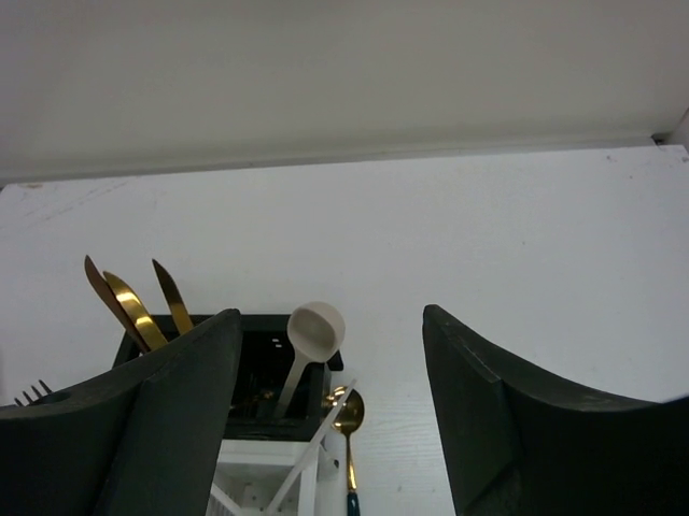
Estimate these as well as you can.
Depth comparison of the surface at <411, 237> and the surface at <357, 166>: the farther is the surface at <357, 166>.
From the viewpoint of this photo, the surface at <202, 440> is 0.11 metres away.
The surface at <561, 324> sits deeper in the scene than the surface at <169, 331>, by 0.10 metres.
